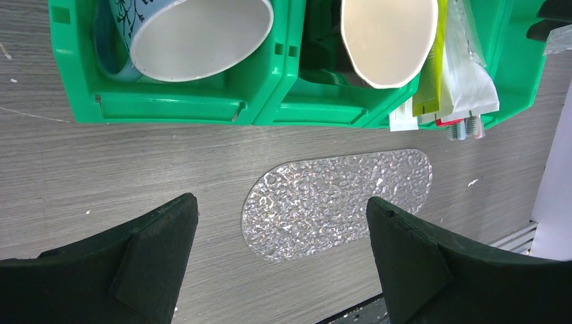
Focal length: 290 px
Which one is closer to the fingertips here, the glittery tray near x=306, y=200 or the blue mug near x=187, y=37?
The blue mug.

